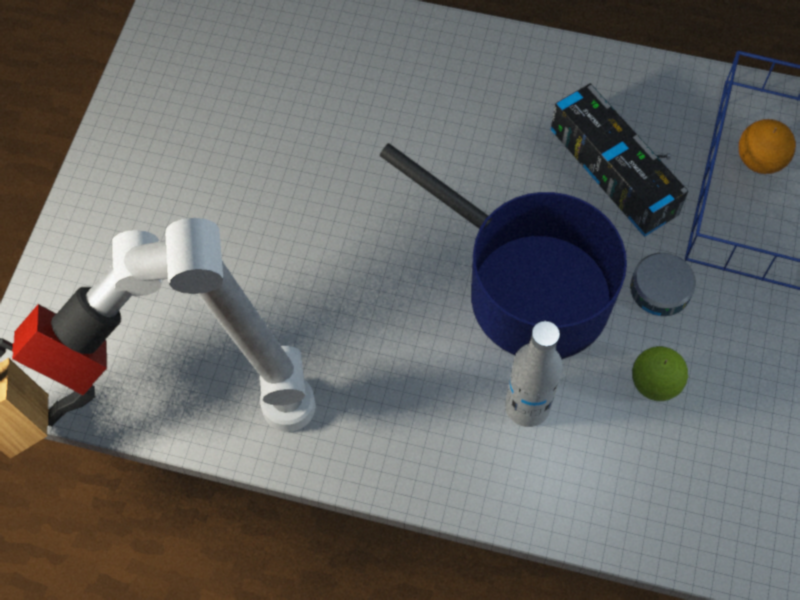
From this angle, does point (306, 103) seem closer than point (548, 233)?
No

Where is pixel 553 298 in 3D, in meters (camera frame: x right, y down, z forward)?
(0.211, -0.002, 1.684)

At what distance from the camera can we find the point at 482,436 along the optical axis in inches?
63.02

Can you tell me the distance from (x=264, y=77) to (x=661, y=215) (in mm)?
630

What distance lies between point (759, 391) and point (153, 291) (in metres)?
0.804

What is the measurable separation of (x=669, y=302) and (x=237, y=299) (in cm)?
64.1

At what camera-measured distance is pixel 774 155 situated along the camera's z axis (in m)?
1.718

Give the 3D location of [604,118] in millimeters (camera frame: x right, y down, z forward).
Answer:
(291, -258, 1737)

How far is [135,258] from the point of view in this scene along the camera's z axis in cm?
134.0

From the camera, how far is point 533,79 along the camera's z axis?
1851mm

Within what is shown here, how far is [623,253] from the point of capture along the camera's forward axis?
159.2 cm

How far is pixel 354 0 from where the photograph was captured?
6.295ft

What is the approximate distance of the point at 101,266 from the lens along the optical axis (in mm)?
1713

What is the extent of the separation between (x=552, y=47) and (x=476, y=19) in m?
0.127

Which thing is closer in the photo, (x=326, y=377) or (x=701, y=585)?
(x=701, y=585)

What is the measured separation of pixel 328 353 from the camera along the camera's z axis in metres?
1.654

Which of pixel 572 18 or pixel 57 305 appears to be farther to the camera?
pixel 572 18
